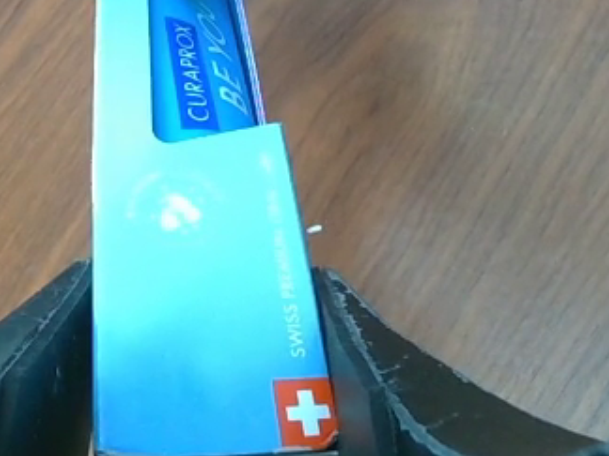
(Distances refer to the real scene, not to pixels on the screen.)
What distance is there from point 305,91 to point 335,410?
0.626ft

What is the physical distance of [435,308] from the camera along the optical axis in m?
0.256

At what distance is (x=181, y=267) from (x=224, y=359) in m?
0.018

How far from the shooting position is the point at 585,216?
0.830ft

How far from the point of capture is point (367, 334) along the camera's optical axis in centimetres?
10.8

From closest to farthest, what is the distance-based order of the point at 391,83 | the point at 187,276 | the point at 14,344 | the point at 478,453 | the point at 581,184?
the point at 478,453, the point at 14,344, the point at 187,276, the point at 581,184, the point at 391,83

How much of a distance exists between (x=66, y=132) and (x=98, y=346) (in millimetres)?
211

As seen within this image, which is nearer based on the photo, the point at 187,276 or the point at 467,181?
the point at 187,276

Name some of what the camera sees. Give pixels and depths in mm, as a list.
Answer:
- light blue toothpaste carton (202, 237): 130 mm

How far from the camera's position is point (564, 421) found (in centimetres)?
24.0

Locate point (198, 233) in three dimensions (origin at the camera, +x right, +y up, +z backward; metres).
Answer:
(-0.019, -0.001, -0.130)

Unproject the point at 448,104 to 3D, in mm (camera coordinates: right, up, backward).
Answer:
(53, 46, -273)

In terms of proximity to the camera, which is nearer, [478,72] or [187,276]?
[187,276]

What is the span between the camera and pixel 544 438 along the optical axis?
73 millimetres

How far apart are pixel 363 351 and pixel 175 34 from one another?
0.087m

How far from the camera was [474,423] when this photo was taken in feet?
0.258

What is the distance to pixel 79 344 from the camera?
0.118 meters

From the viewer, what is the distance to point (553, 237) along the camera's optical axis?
9.99 inches
